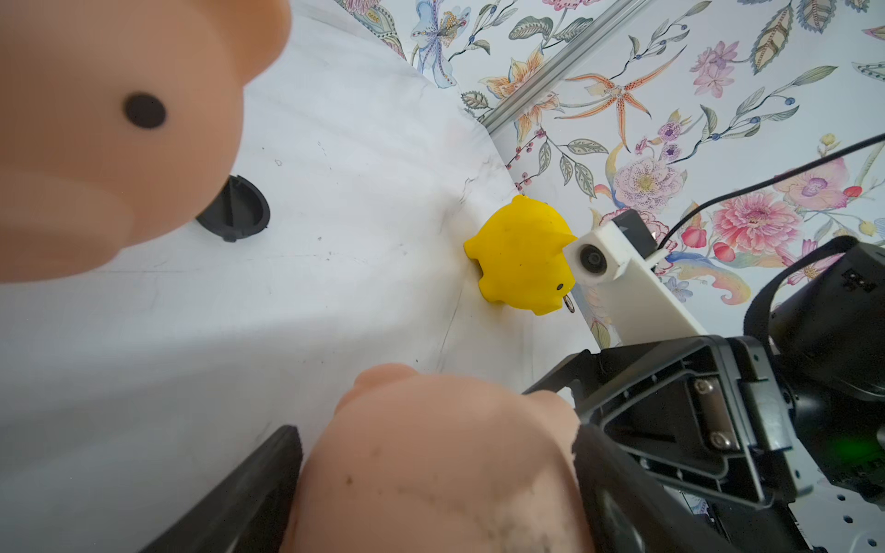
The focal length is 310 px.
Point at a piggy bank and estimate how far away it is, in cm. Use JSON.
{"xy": [438, 467], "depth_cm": 7.1}
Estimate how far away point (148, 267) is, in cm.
12.0
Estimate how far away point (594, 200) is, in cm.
70.8
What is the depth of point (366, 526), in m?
0.065
